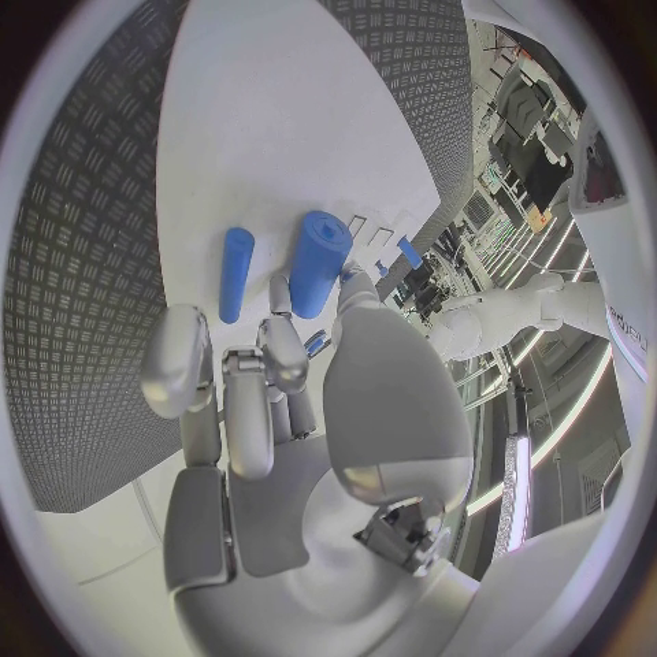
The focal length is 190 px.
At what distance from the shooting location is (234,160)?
58 mm

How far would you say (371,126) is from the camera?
8.3cm

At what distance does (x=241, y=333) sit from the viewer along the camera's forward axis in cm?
15.9

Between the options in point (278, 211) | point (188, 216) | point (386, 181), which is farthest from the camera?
point (386, 181)

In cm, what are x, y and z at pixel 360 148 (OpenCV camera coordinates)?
(2.3, -8.9, 9.2)

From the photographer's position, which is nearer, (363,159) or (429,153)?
(363,159)

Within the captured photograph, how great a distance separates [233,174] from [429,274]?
6.502ft

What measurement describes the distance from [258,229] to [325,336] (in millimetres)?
299

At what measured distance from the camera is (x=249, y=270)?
11.1 cm

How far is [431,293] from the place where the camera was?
1677 millimetres

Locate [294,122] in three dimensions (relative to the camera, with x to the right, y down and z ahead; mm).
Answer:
(-12, -71, 60)

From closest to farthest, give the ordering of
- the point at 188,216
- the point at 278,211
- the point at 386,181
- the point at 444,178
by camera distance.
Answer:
the point at 188,216 < the point at 278,211 < the point at 386,181 < the point at 444,178

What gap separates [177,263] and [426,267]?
200.2cm

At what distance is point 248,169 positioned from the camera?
64 millimetres

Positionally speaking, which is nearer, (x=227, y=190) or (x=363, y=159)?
(x=227, y=190)

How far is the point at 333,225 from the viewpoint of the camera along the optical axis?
108mm

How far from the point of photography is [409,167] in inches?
5.48

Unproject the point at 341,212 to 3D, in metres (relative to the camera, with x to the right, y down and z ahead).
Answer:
(0.014, -0.069, 0.129)

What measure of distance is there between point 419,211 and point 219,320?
28.7 cm

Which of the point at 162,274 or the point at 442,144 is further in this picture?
the point at 442,144

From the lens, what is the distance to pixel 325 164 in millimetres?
88

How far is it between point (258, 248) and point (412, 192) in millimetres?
187

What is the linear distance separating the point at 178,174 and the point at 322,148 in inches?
2.70
